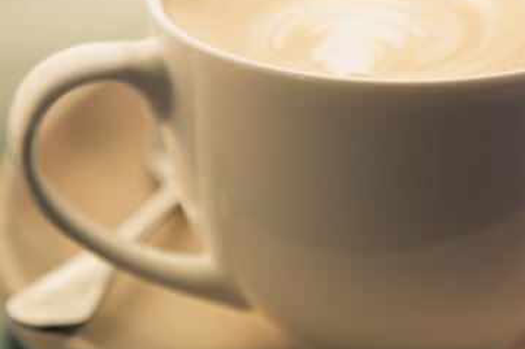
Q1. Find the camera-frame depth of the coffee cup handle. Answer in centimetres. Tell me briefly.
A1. 33.0 centimetres, roughly.

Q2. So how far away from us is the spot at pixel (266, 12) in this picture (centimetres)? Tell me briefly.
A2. 33.9 centimetres or so.

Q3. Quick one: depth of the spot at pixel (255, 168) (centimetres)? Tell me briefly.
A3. I'd estimate 31.6 centimetres.

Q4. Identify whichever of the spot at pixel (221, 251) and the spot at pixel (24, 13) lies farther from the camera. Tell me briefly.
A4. The spot at pixel (24, 13), it's more distant.

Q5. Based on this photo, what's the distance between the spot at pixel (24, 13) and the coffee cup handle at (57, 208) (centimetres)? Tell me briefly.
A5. About 19.3 centimetres apart.

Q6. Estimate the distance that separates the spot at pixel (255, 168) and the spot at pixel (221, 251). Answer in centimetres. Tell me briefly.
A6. Around 2.5 centimetres.

